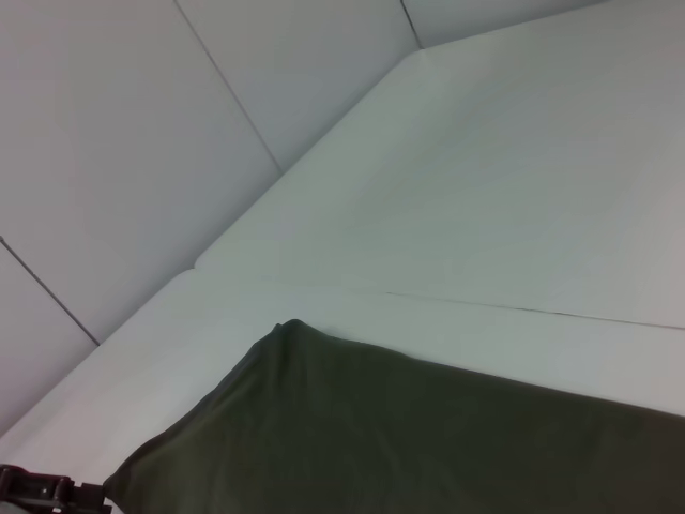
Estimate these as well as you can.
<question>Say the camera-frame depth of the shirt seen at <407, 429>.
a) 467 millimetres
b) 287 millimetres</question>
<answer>a</answer>
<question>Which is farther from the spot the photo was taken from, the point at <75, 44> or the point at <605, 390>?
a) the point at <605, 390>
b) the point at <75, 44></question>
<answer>b</answer>
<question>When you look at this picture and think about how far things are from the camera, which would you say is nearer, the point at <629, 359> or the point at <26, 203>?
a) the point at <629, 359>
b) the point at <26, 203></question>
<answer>a</answer>
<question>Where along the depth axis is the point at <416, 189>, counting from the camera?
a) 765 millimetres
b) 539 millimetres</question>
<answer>a</answer>
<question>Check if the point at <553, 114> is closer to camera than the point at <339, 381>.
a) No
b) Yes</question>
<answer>a</answer>
